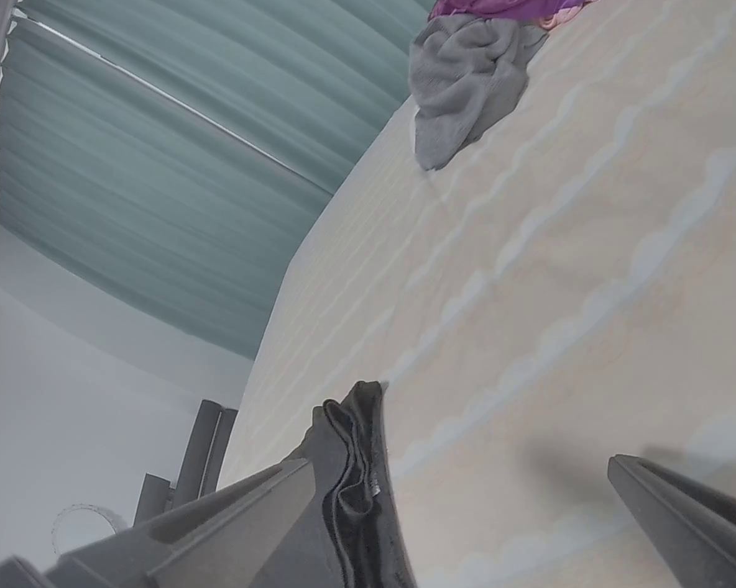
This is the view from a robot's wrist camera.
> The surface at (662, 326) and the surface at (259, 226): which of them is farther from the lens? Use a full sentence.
Between the surface at (662, 326) and the surface at (259, 226), the object deeper in the scene is the surface at (259, 226).
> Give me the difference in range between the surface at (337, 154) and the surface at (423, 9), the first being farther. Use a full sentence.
The surface at (337, 154) is farther from the camera than the surface at (423, 9) by 47.6 cm.
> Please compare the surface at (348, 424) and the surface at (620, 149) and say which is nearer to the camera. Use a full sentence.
Checking the surface at (348, 424) against the surface at (620, 149), the one with less depth is the surface at (620, 149).
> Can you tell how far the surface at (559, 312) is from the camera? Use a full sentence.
The distance from the camera to the surface at (559, 312) is 13.5 cm.
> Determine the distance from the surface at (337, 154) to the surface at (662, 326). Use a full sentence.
Measured point to point, the surface at (337, 154) and the surface at (662, 326) are 170.3 cm apart.
